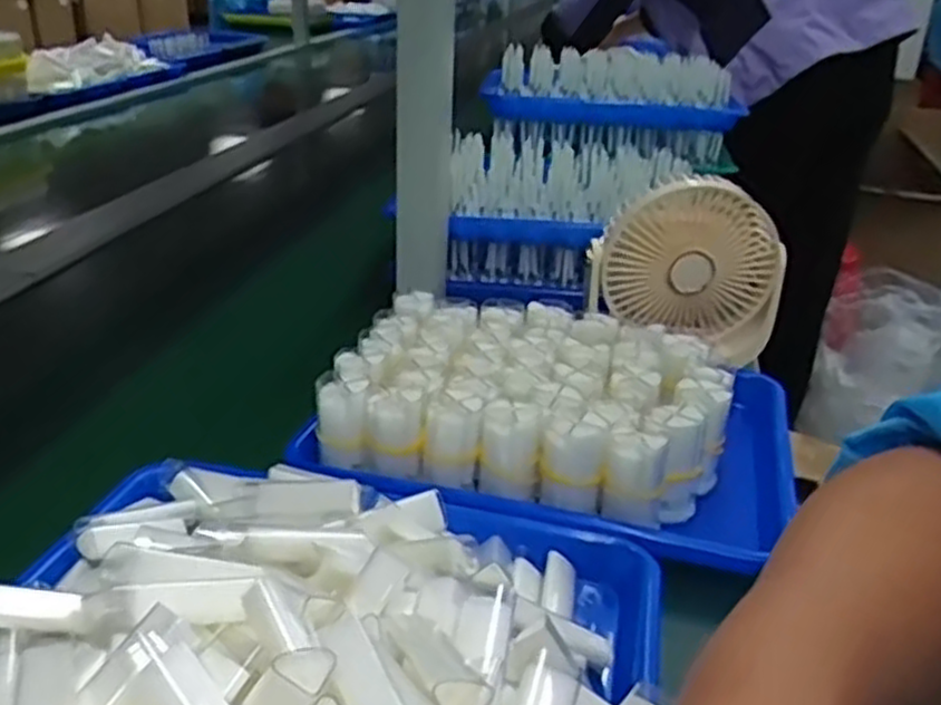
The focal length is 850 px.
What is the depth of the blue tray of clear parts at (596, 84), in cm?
104.6
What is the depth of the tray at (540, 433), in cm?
60.6
